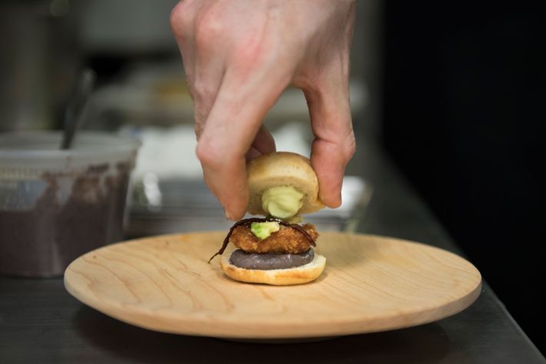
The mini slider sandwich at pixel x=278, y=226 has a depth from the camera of 71 cm.
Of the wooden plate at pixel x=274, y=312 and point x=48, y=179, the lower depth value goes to the wooden plate at pixel x=274, y=312.
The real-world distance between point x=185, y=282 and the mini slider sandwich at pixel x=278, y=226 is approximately 7 cm.
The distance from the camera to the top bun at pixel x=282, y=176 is 70 cm.
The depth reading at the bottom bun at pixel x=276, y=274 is 68 cm.
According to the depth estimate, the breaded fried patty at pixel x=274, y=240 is 70 cm from the camera.
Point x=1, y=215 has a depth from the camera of 77 cm.
